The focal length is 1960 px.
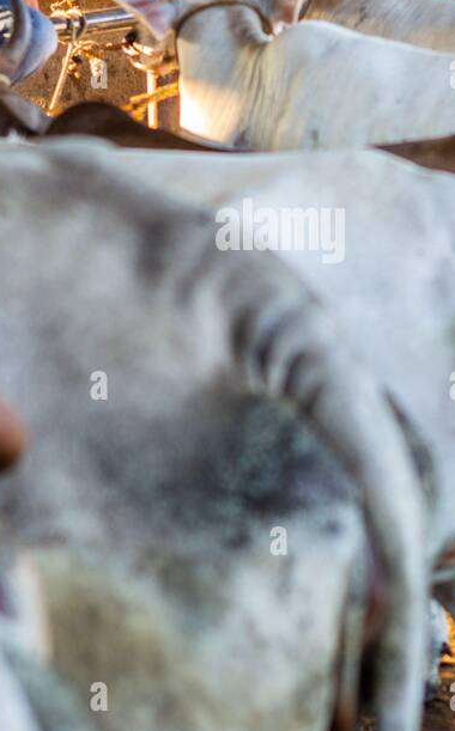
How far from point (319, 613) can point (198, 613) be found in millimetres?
151

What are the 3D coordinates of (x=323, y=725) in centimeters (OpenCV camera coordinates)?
(12, 43, 238)

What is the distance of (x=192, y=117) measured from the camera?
563cm

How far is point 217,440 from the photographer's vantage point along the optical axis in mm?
2282

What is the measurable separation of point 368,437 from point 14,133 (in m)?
2.32

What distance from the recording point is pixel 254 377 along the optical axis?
233 centimetres

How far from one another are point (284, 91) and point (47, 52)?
2.16ft

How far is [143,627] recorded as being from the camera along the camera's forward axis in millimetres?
2249

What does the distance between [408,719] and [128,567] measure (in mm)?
495

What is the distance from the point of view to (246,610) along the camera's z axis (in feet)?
7.37

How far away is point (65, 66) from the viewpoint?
6.22 meters

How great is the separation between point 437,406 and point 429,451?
0.07 m

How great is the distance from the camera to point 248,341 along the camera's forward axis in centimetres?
234

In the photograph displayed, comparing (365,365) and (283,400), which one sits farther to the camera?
(365,365)

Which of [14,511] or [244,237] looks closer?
[14,511]

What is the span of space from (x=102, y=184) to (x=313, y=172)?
2.13ft

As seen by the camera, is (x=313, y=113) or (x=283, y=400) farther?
(x=313, y=113)

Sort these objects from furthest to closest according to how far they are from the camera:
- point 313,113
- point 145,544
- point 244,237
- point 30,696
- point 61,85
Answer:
point 61,85 → point 313,113 → point 244,237 → point 145,544 → point 30,696

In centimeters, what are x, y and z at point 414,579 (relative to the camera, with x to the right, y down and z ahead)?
(23, 26, 243)

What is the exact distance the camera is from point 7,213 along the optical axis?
2.46m

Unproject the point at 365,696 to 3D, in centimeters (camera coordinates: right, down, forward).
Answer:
(18, 43, 257)

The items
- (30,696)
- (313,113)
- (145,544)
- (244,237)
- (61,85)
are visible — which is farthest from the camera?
(61,85)

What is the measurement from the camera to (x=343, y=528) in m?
2.31
